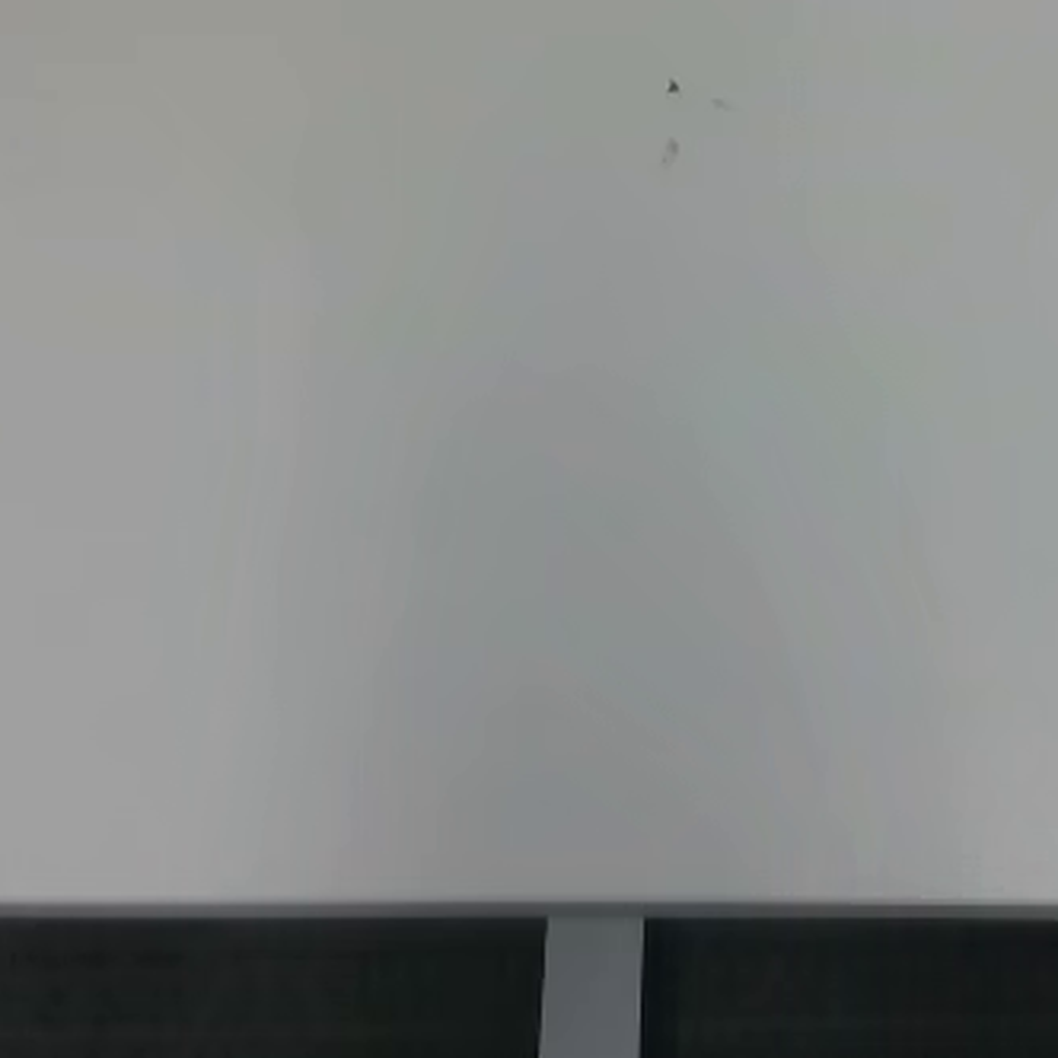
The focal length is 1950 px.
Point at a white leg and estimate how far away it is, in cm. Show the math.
Location: (591, 1046)
Endpoints: (539, 1035), (638, 1038)
Apparent size = √((638 − 539)² + (1038 − 1035)²) = 99 px
Real size ≈ 6.2 cm
Distance from the camera = focal length × real size / apparent size = 1950 × 6.2 / 99 = 122.1 cm
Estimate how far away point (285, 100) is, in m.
0.563
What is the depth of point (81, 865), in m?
0.469
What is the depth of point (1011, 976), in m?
1.274
